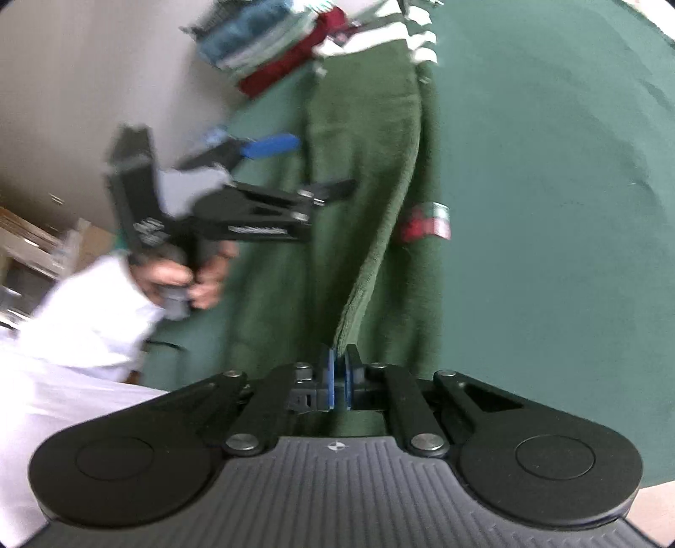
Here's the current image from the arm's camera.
relative depth the point at (126, 206) wrt the point at (198, 402) (mm): 109
depth reading for the point at (277, 129) (mm): 439
the point at (506, 330) camera distance (mm): 146
